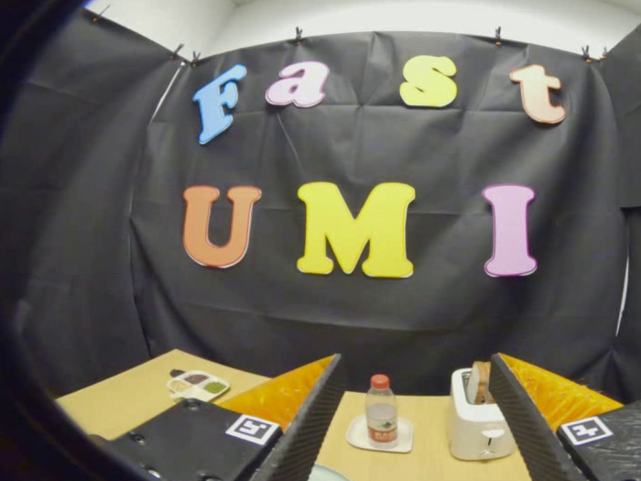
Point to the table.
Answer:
(415, 480)

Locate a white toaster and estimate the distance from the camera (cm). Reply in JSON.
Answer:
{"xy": [477, 427], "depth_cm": 32.6}

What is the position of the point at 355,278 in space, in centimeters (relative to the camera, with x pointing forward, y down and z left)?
(82.0, 12.0, -9.6)

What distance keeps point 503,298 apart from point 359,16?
4.280ft

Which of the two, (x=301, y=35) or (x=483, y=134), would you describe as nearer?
(x=483, y=134)

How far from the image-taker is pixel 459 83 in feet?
2.426

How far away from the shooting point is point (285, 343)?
0.880 meters

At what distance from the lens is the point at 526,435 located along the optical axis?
6.4 cm

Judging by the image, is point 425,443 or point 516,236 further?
point 516,236

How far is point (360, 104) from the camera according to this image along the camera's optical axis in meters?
0.817

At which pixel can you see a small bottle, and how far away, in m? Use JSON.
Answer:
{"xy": [380, 409], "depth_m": 0.420}

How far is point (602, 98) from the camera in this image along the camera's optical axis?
556mm

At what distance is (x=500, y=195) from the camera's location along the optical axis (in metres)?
0.705

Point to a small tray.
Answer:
(198, 386)

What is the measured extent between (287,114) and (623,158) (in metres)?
1.142

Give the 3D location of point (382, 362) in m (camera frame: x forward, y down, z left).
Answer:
(0.798, 0.417, -0.157)

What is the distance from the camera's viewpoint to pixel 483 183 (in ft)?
2.378

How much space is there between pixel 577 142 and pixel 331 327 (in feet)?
3.374

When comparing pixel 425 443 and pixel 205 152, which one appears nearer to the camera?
pixel 425 443

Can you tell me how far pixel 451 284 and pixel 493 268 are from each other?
12.9cm

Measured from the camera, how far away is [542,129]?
666 millimetres
